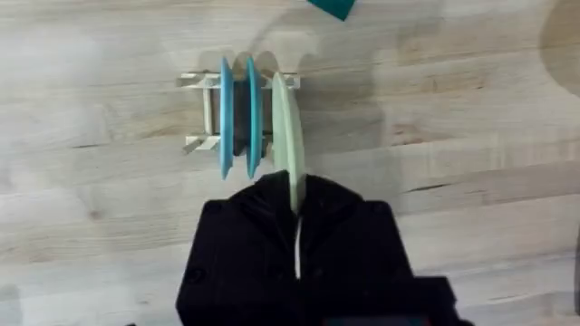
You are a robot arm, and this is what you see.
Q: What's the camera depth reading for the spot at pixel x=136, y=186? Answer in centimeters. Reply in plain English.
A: 39.3 cm.
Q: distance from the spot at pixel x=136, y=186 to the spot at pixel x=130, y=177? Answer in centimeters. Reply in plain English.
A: Looks like 1.4 cm.
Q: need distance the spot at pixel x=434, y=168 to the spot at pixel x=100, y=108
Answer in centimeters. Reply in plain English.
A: 39.5 cm or so.
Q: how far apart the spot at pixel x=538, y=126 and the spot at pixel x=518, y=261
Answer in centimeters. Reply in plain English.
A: Straight line: 18.0 cm.
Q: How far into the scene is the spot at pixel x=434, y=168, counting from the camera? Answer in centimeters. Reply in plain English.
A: Depth: 40.2 cm.
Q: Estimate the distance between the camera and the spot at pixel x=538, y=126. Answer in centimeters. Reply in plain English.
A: 39.5 cm or so.
